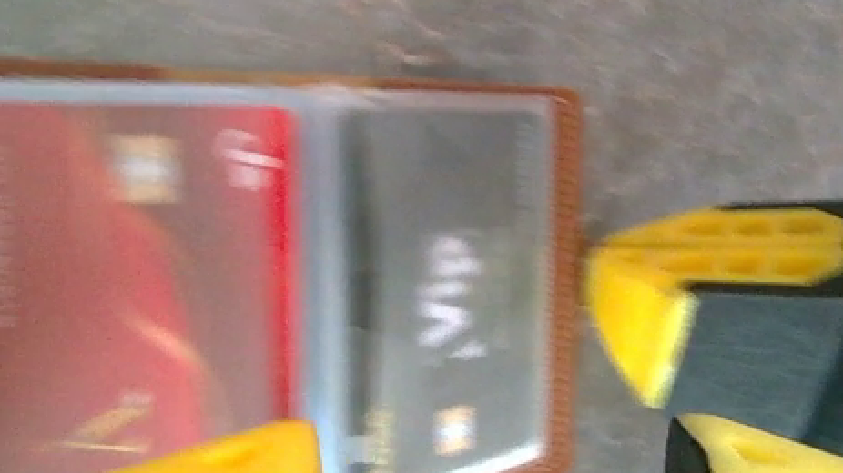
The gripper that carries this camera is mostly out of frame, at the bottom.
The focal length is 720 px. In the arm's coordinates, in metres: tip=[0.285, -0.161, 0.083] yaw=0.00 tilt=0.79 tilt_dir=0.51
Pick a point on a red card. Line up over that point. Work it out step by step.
Red card: at (111, 299)
Where the gripper would land: (294, 350)
Error right in the image: about -0.032 m
Error up in the image: about 0.016 m
Image right, in the arm's axes = (cos(yaw), sin(yaw)) = (cos(0.00), sin(0.00)) = (1.000, 0.000)
Image up, in the arm's axes = (-sin(yaw), cos(yaw)) = (0.000, 1.000)
Move = error right * image right + error up * image up = -0.032 * (1.000, 0.000) + 0.016 * (0.000, 1.000) = (-0.032, 0.016) m
Goal = tip + move = (0.285, -0.161) + (-0.032, 0.016) = (0.253, -0.145) m
Distance to move = sqrt((-0.032)^2 + 0.016^2) = 0.036 m
Lined up before moving (within 0.02 m)? 0.036 >= 0.02, so no
